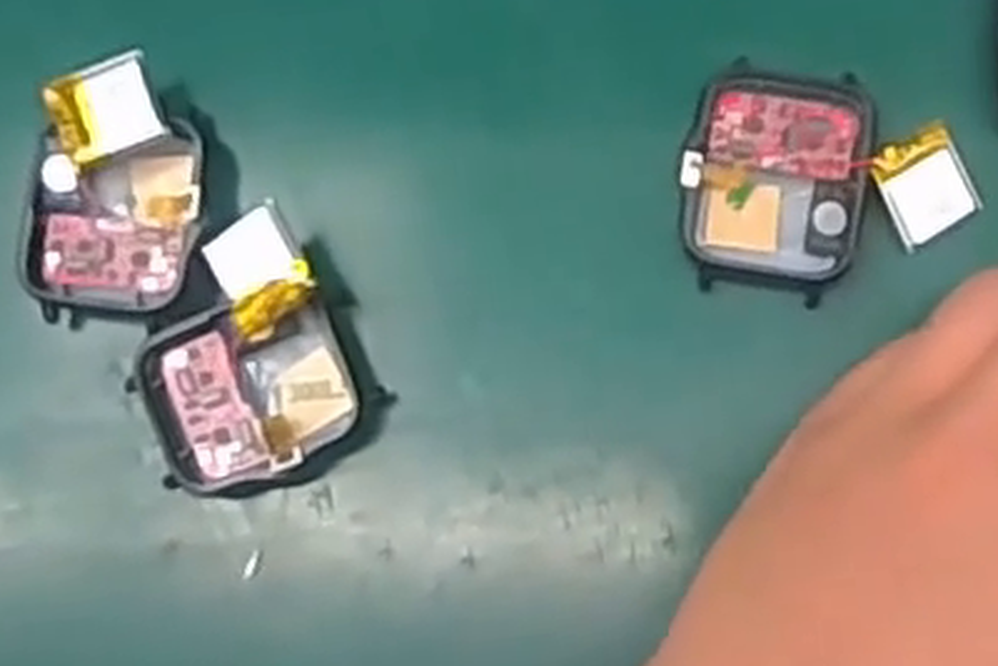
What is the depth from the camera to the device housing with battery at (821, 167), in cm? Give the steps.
Edges: (677, 192), (978, 194)
Actual span across the line of sight ≈ 6.3 cm
Span in pixels = √((978 - 677)² + (194 - 192)²) = 301 px
Focal length ≈ 1470 px
Distance from the camera = focal length · actual span / span in pixels = 1470 · 6.3 / 301 = 30.8 cm
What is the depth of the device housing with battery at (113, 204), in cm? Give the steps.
Edges: (133, 48), (104, 317)
Actual span across the line of sight ≈ 5.7 cm
Span in pixels = √((133 - 104)² + (317 - 48)²) = 271 px
Distance from the camera = focal length · actual span / span in pixels = 1470 · 5.7 / 271 = 30.9 cm
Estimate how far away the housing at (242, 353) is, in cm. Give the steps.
Edges: (205, 241), (325, 466)
Actual span across the line of sight ≈ 5.3 cm
Span in pixels = √((325 - 205)² + (466 - 241)²) = 255 px
Distance from the camera = focal length · actual span / span in pixels = 1470 · 5.3 / 255 = 30.6 cm
